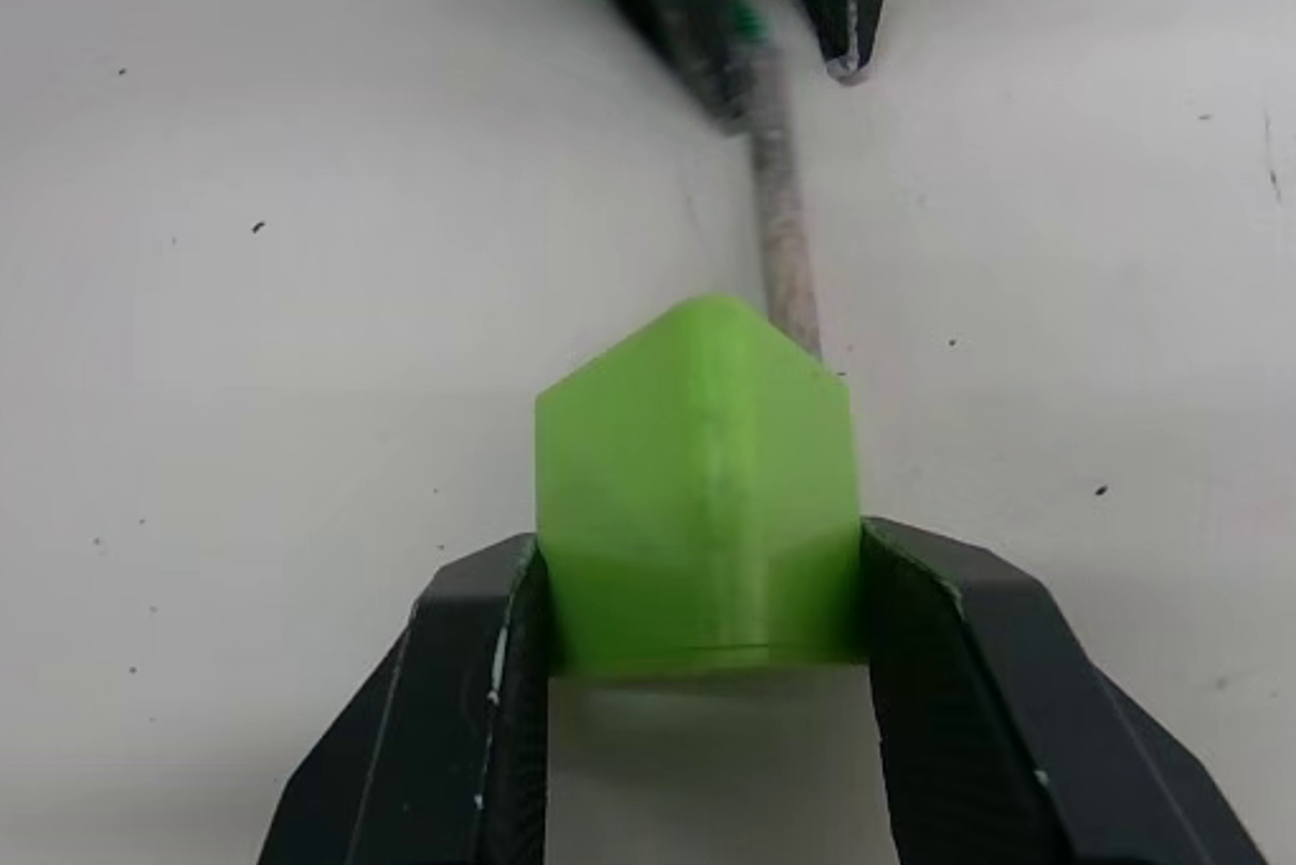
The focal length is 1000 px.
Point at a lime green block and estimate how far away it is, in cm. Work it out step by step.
Position in the image: (698, 480)
Opposite edges: (698, 300), (698, 670)
Apparent span = 670 − 300 = 370 px
Physical span ≈ 3.0 cm
Depth = focal length × physical span / apparent span = 1000 × 3.0 / 370 = 8.1 cm
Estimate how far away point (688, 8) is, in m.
0.105
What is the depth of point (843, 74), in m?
0.119
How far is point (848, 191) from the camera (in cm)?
11.7
